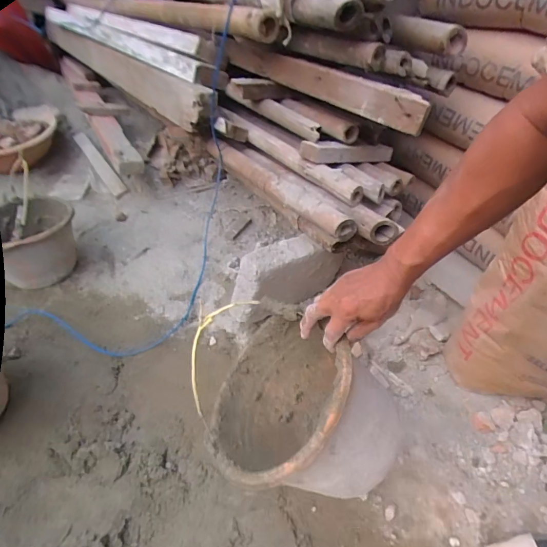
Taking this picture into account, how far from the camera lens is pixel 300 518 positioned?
2.271 ft

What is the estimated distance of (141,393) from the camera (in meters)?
0.873

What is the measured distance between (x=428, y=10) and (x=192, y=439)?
1.162 metres

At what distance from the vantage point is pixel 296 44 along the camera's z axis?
0.872 m

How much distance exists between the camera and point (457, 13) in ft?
2.796

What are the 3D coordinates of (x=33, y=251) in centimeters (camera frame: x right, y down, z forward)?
(-66.8, -6.1, 104.8)

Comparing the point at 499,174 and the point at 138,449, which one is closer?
the point at 499,174

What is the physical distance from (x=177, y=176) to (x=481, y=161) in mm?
1330

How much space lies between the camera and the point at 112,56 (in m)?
1.411

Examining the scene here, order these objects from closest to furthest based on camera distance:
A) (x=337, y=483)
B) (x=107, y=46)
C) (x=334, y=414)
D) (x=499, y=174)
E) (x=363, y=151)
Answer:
(x=499, y=174), (x=334, y=414), (x=337, y=483), (x=363, y=151), (x=107, y=46)

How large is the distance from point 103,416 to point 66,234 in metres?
0.579

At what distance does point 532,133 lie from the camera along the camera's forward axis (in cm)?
31.8

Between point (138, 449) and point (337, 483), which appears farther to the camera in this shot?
point (138, 449)

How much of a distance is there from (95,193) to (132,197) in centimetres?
21.9

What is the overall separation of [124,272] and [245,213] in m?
0.454

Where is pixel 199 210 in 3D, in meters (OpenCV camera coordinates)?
(-0.275, -0.233, 1.397)

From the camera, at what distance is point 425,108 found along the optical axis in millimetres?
634

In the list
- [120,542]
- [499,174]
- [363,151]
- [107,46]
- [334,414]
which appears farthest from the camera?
[107,46]

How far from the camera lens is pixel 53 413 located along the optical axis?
82.3cm

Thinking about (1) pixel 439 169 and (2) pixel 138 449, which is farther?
(1) pixel 439 169

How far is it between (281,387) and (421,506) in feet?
1.104

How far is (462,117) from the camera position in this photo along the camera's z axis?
91.8 cm

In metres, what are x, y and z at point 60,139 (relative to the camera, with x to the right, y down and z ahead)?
(-1.031, -0.648, 1.824)
